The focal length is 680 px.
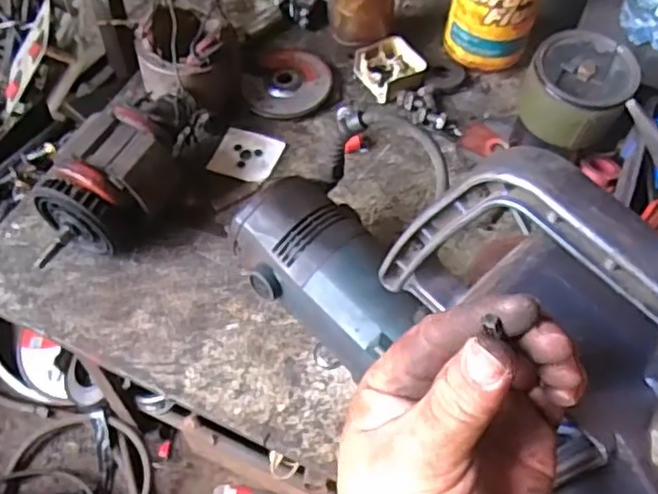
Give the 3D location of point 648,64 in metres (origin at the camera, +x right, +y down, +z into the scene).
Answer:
(0.290, -0.166, 0.619)

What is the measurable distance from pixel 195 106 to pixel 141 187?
0.11 metres

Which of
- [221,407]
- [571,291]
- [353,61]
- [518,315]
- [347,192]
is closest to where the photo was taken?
[518,315]

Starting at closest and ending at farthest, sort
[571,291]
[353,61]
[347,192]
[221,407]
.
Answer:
[571,291], [221,407], [347,192], [353,61]

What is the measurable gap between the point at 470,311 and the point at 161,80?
0.46 m

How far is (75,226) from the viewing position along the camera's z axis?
538 mm

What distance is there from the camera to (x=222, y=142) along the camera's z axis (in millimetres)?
645

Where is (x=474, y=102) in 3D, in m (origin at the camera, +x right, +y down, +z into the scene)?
(0.147, -0.146, 0.690)

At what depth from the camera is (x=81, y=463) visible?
77.2cm

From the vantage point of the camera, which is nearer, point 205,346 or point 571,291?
point 571,291

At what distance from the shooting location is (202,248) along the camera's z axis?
1.928 ft

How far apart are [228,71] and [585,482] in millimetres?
471

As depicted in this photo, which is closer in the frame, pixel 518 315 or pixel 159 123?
pixel 518 315

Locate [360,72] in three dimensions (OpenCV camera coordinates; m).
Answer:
(0.032, -0.176, 0.687)

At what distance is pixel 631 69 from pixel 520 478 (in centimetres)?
41.7

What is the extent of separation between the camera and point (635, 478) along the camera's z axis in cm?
31.6

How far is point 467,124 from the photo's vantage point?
0.67 metres

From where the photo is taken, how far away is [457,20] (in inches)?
26.44

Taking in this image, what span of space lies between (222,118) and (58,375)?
0.36 meters

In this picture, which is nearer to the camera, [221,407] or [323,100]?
[221,407]

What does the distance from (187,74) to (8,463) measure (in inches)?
19.36

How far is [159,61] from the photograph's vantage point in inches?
24.09

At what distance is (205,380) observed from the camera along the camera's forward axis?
0.53 metres
